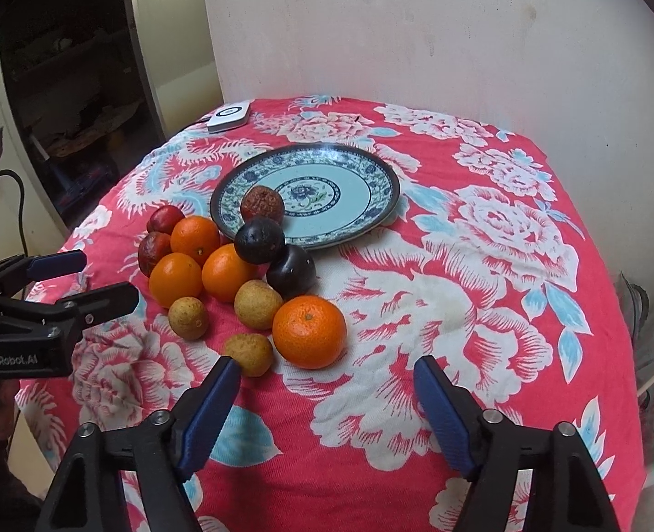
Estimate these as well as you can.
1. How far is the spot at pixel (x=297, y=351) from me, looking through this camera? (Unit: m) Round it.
0.12 meters.
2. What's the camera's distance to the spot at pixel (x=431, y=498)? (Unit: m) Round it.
0.08 meters.
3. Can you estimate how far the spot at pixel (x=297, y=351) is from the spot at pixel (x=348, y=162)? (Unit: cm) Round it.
19 centimeters.
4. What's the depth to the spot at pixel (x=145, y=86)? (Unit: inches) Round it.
39 inches.
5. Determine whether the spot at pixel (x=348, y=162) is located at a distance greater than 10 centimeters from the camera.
Yes.
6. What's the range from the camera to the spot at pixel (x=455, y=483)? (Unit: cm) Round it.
9 centimeters.
